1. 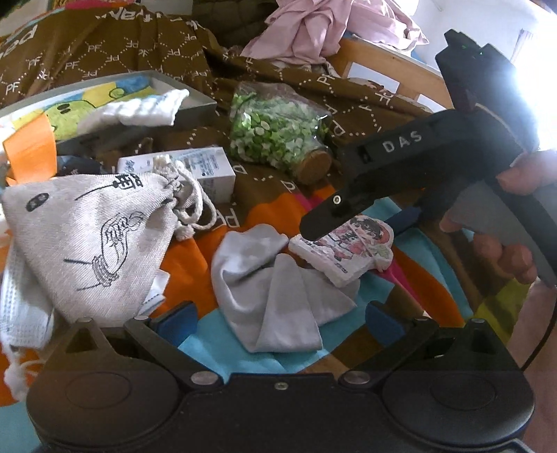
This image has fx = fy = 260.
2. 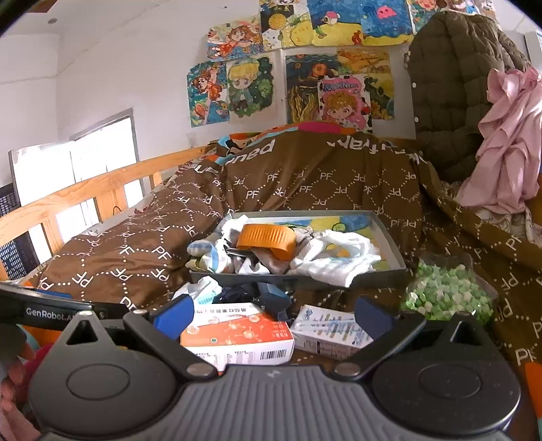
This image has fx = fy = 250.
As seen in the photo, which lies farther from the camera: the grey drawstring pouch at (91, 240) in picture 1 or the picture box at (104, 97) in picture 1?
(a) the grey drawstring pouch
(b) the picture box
b
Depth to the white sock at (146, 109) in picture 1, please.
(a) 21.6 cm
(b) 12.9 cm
a
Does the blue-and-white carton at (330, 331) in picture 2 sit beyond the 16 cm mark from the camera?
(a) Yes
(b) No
a
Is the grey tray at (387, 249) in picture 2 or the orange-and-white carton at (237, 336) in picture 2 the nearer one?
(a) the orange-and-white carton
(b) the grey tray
a
